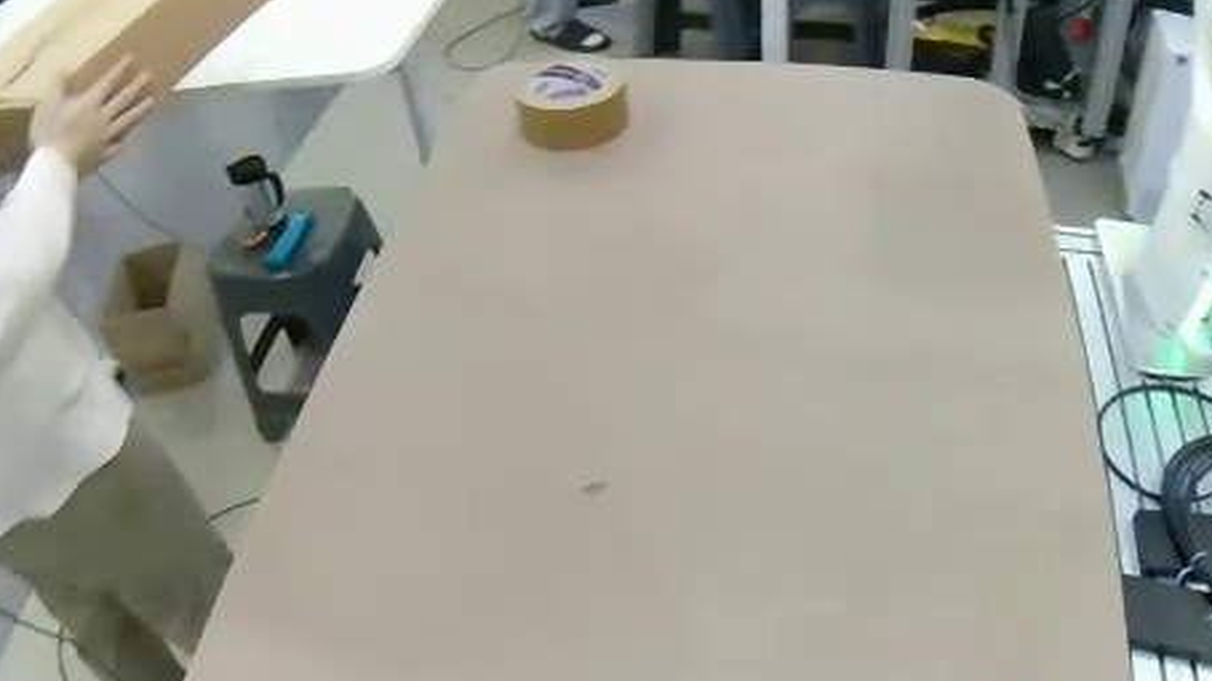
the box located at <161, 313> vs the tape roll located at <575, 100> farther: the box
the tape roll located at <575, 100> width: 0.10m
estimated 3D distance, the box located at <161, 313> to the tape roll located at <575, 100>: 1.36m
